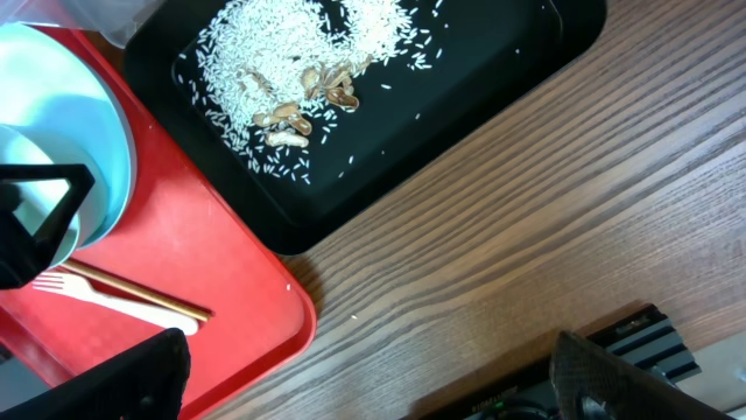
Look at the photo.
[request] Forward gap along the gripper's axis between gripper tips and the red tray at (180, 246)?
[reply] 22.0 centimetres
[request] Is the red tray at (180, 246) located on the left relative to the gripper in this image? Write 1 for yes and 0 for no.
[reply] 1
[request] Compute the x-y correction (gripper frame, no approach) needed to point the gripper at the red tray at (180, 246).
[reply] 17.1 centimetres left / 10.0 centimetres down
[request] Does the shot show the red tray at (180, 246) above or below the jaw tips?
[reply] above
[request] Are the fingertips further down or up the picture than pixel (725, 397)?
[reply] up
